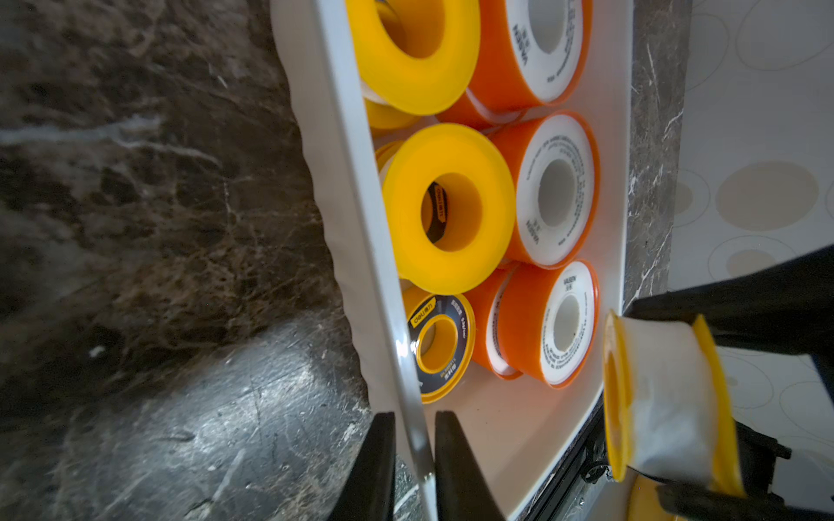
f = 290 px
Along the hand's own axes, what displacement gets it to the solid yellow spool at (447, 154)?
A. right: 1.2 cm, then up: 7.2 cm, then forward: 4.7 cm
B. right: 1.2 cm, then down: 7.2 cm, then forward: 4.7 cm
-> A. right: 1.2 cm, then up: 7.2 cm, then forward: 4.7 cm
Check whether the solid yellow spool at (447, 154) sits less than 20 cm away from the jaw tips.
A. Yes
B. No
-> A. Yes
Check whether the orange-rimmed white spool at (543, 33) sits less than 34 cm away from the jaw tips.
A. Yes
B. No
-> A. Yes
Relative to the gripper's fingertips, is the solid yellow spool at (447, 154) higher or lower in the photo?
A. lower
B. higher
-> B. higher
